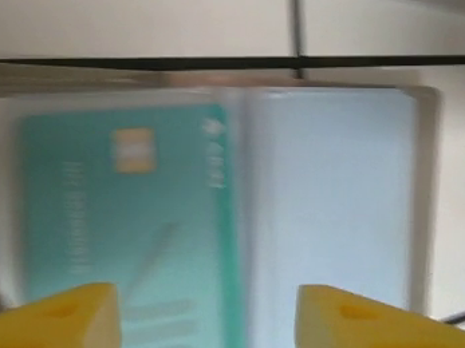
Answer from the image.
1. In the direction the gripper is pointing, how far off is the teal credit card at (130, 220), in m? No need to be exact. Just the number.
0.04
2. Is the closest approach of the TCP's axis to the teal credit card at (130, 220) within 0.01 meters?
No
